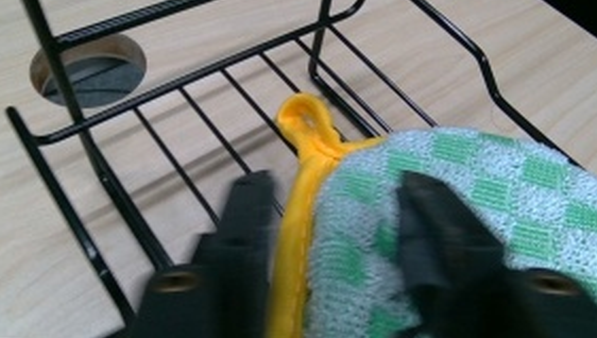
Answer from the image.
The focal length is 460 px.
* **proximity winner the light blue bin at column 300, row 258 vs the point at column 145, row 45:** not in this picture
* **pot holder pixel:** column 502, row 209
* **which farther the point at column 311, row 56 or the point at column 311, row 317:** the point at column 311, row 56
